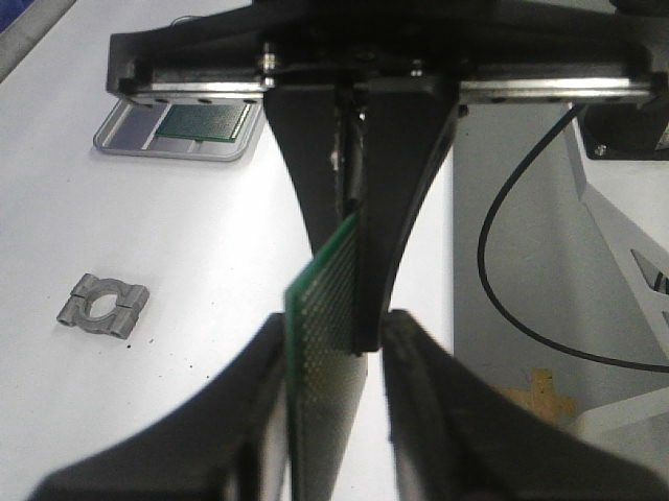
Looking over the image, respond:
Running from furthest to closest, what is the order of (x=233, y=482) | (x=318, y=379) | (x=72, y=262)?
1. (x=72, y=262)
2. (x=318, y=379)
3. (x=233, y=482)

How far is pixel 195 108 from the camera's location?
51.2 cm

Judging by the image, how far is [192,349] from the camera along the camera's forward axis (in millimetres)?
345

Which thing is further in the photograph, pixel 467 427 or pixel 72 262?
pixel 72 262

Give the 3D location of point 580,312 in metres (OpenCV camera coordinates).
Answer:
(0.534, 0.186, 1.124)

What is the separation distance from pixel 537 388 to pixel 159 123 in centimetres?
88.3

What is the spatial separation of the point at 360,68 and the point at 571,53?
5.5cm

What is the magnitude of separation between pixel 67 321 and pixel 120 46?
10.39 inches

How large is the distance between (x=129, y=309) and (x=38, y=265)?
0.337 feet

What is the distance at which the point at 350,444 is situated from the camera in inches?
11.73

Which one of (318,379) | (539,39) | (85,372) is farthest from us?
(85,372)

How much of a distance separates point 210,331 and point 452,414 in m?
0.301

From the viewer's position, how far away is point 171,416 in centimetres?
7.4

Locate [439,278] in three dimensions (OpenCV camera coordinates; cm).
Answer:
(7.4, 3.6, 36.5)

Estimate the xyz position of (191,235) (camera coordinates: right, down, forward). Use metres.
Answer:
(-0.115, 0.007, 0.410)

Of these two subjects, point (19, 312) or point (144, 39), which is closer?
point (144, 39)

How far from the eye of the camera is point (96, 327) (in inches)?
13.77

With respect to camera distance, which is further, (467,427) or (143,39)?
(143,39)

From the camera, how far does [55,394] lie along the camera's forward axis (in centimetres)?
33.1

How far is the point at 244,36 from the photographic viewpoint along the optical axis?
143 mm

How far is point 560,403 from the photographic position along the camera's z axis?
1.003m

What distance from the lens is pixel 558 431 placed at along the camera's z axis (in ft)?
0.231

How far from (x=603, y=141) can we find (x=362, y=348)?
0.372m
